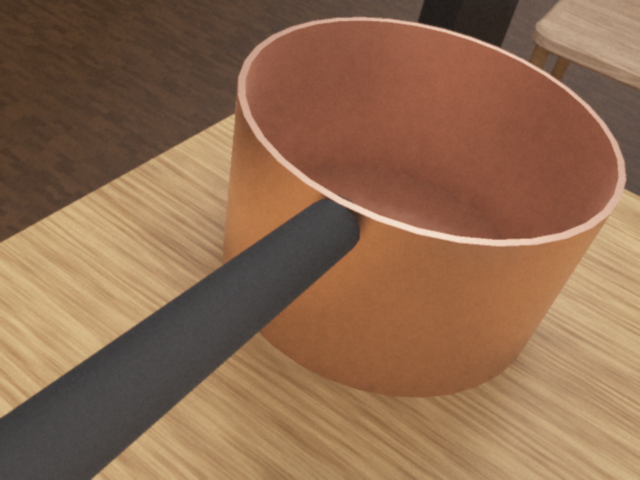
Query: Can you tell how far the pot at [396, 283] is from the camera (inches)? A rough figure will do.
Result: 10 in
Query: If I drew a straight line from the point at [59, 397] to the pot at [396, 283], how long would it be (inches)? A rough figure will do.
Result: 6 in
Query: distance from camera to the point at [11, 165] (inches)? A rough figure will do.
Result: 55 in
